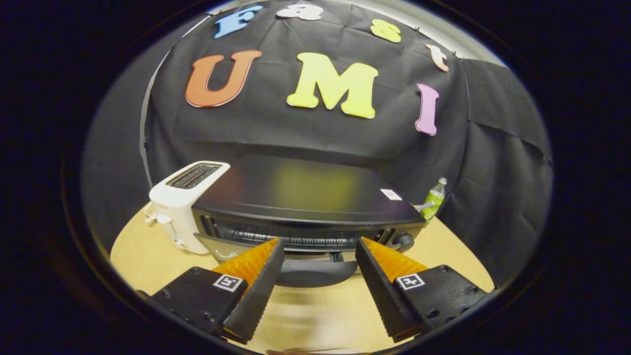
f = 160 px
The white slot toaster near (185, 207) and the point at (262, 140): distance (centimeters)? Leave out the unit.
38.3
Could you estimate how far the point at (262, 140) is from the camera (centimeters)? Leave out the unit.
49.8
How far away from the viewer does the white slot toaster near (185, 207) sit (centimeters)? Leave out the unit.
17.4
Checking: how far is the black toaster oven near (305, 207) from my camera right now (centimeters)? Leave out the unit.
17.6
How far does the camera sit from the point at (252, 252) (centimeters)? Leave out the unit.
11.3
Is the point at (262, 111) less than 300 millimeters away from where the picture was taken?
No
